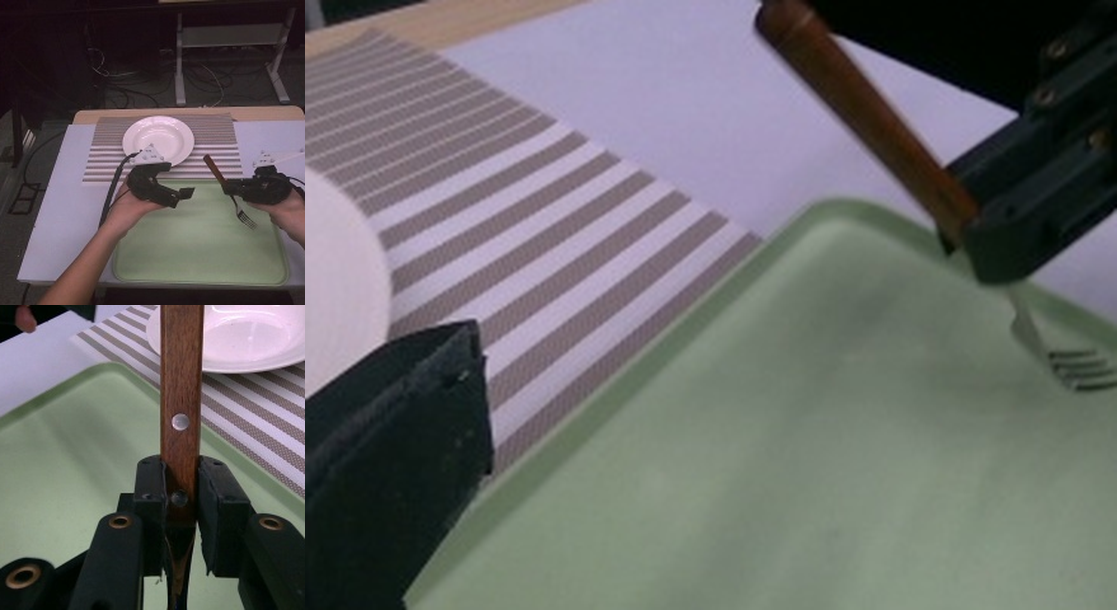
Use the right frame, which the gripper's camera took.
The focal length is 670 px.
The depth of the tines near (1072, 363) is 29.0 centimeters.
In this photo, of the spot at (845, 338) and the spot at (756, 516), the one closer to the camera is the spot at (756, 516).
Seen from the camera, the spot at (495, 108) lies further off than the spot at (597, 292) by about 8.5 centimeters.
